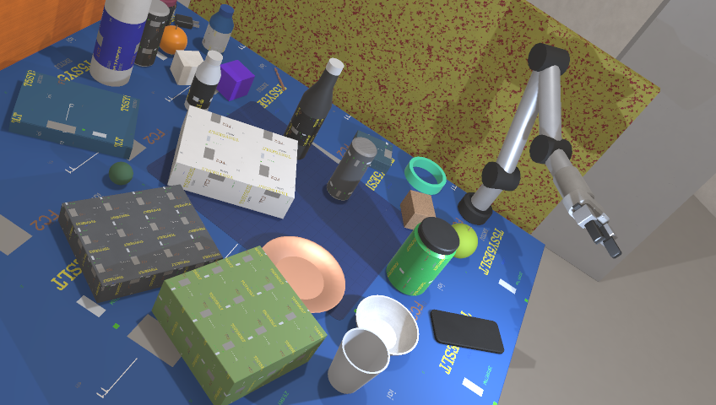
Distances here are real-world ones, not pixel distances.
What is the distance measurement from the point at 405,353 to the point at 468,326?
19.5 centimetres

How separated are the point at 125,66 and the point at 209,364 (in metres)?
0.646

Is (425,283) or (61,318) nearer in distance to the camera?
(61,318)

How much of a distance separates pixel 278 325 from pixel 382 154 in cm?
59.8

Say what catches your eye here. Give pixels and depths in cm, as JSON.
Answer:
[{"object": "ball", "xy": [121, 173], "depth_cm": 121.8}, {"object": "can", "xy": [152, 34], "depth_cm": 142.2}, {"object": "box", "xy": [237, 324], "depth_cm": 105.7}]

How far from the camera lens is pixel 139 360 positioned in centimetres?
104.3

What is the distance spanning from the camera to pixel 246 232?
1297 mm

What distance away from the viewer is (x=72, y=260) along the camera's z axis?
1106 mm

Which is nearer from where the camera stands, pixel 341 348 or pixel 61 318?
pixel 61 318

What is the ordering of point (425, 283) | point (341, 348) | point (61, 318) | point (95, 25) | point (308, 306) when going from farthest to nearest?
point (95, 25)
point (425, 283)
point (308, 306)
point (341, 348)
point (61, 318)

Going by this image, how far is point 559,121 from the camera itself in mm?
1425

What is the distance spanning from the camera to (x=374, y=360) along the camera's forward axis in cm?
116.0

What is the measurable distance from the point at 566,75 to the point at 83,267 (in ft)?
3.705

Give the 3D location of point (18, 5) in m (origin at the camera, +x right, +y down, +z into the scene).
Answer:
(-0.578, -0.336, 1.239)

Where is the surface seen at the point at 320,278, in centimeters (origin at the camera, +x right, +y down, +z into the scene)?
(-6.7, 13.4, 129.3)

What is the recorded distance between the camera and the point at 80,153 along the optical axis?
125.4cm

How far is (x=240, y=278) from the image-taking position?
43.97 inches

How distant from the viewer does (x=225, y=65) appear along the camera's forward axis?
1.508 meters
